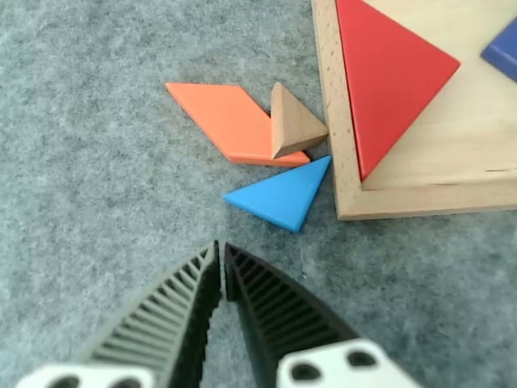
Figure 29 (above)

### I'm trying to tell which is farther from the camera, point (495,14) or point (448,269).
point (495,14)

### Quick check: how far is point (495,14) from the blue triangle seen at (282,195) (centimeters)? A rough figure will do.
13

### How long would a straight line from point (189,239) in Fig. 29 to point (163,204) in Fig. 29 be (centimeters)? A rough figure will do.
2

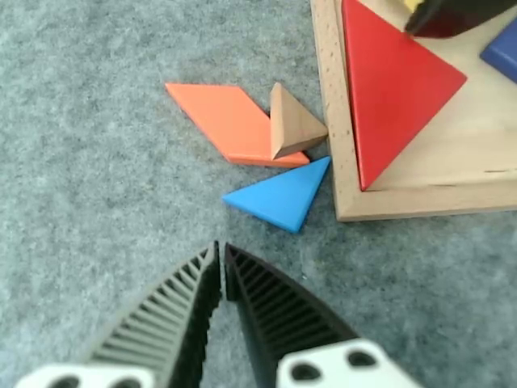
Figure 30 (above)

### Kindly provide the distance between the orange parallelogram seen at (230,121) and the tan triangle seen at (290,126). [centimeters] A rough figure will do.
3

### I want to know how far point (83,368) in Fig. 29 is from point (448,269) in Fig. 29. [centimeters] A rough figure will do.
13

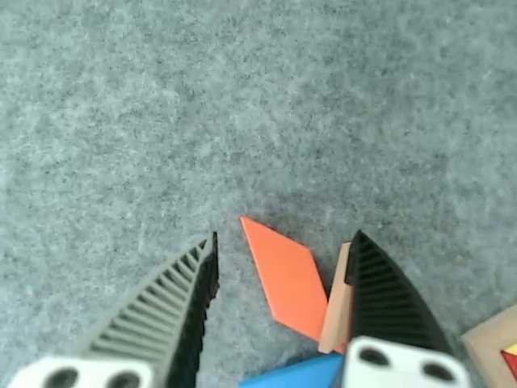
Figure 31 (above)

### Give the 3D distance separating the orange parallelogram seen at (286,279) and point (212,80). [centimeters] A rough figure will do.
10

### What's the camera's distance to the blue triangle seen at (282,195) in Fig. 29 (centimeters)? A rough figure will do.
15

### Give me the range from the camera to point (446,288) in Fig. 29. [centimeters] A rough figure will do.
14

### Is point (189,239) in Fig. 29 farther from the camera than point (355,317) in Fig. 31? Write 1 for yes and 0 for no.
1

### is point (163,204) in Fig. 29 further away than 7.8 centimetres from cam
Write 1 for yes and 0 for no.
1

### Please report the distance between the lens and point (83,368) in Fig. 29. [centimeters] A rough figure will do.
7

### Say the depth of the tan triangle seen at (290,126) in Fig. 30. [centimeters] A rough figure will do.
15

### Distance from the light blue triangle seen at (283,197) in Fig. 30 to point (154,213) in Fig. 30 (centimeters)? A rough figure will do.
6

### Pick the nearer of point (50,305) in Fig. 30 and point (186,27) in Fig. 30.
point (50,305) in Fig. 30

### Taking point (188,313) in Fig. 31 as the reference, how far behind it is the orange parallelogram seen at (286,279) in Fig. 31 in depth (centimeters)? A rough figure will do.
7

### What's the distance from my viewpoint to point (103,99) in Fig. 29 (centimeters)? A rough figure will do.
18

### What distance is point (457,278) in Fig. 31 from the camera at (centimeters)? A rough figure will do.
17

